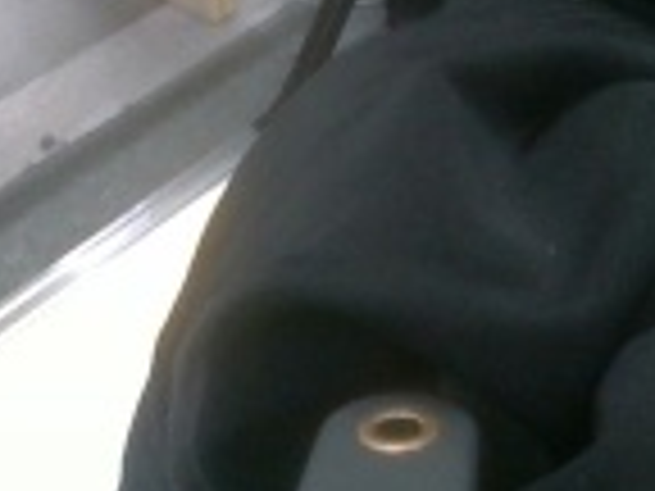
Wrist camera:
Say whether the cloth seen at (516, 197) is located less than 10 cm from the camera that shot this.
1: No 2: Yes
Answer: 2
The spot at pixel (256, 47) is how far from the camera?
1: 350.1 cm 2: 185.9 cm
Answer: 2
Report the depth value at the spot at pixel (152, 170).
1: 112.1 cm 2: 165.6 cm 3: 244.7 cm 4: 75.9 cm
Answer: 2
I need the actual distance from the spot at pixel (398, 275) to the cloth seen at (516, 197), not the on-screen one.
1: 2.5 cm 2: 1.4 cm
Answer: 2
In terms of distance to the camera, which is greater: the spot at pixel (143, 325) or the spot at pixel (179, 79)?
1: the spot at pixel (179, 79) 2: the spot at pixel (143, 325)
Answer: 1
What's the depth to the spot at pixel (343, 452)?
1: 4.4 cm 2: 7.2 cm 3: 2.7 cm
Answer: 2
